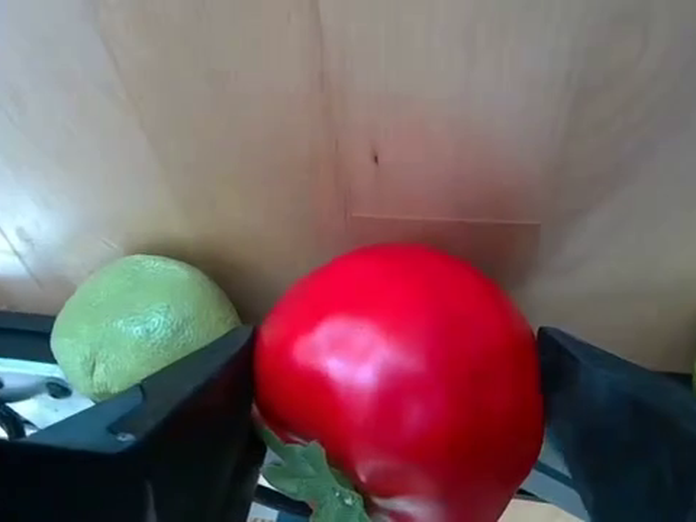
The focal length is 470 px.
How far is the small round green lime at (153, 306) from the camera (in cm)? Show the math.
Real size ≈ 5.0 cm
Edge pixels: (57, 360), (207, 277)
Size in pixels = √((207 - 57)² + (360 - 277)²) = 171 px
Distance from the camera = focal length × real size / size in pixels = 470 × 5.0 / 171 = 13.7 cm
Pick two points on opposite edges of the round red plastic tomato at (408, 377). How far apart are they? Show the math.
Real size ≈ 5.8 cm
Edge pixels: (297, 283), (525, 476)
Size in pixels = √((525 - 297)² + (476 - 283)²) = 299 px
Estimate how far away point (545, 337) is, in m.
0.103
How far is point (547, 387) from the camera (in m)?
0.102
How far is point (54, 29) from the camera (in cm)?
9.9
